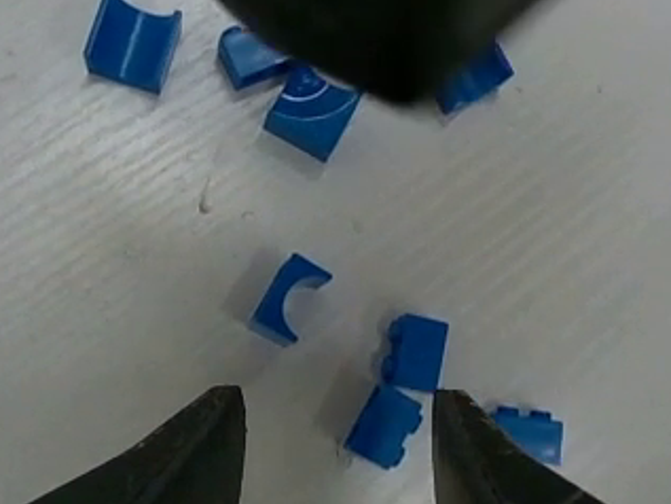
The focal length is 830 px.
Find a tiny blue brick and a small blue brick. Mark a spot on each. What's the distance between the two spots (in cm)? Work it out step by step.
Tiny blue brick: pixel (388, 420), depth ~ 17.5 cm
Small blue brick: pixel (534, 430), depth ~ 18.2 cm
Gap across the image ~ 3.2 cm
Depth gap = 18.2 - 17.5 = 0.7 cm
Distance = sqrt(gap across the image**2 + depth gap**2) = sqrt(3.2**2 + 0.7**2) = 3.3 cm
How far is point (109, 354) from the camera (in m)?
0.168
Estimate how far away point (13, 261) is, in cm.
16.6
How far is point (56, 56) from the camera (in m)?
0.171
